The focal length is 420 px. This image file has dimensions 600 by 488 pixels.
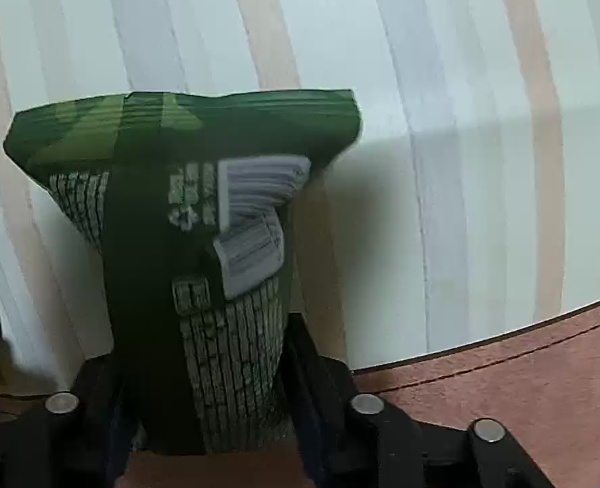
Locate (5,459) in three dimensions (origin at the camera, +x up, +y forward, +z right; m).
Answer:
(-0.042, 0.056, -0.051)

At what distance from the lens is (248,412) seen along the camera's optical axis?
92 millimetres

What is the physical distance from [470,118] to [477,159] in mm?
14

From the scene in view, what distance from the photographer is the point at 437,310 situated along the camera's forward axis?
0.476 feet

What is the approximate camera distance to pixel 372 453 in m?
0.069

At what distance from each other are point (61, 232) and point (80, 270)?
1.5 cm

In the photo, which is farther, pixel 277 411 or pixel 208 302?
pixel 277 411

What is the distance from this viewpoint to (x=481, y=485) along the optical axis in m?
0.060

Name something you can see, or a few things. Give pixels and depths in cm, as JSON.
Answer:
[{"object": "dark green snack bag", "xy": [196, 259], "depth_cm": 7.1}, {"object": "pink mat", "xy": [521, 367], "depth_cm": 15.7}]

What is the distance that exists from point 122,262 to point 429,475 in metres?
0.071

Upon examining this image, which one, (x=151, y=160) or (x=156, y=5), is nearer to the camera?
(x=151, y=160)

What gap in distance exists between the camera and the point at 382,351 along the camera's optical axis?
149 mm

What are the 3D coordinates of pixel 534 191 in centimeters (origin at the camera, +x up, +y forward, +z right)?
(1.7, 13.4, 8.6)

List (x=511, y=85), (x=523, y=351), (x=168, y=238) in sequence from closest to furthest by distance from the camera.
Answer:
(x=168, y=238) → (x=511, y=85) → (x=523, y=351)

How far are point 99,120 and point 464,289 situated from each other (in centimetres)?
12.8

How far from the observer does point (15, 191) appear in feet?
0.407

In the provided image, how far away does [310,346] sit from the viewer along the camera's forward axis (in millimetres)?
101

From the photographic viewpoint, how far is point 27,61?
0.110m
